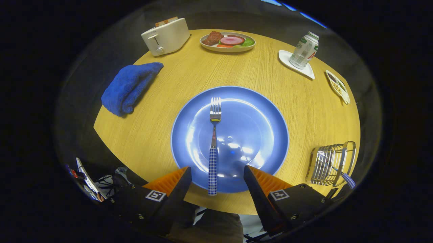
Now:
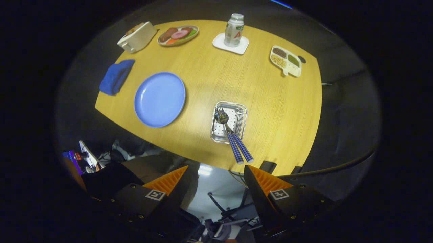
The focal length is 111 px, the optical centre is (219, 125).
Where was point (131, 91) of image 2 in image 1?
[157, 113]
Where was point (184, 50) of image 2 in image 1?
[248, 62]
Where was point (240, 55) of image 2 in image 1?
[311, 80]
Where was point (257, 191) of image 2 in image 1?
on the gripper
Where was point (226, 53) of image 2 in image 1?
[298, 75]
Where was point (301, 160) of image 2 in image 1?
out of view
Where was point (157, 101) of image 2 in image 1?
[227, 140]
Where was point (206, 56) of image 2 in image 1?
[282, 76]
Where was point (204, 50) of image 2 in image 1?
[274, 67]
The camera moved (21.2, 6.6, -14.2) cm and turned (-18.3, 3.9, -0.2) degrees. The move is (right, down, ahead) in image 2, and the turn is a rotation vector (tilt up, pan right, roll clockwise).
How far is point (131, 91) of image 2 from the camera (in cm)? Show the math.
Match in image 1: (157, 113)
Lens distortion: too large to triangulate
Estimated depth ≈ 33.3 cm
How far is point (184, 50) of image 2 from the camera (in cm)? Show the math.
Match in image 1: (248, 62)
Lens distortion: too large to triangulate
Estimated depth ≈ 33.3 cm
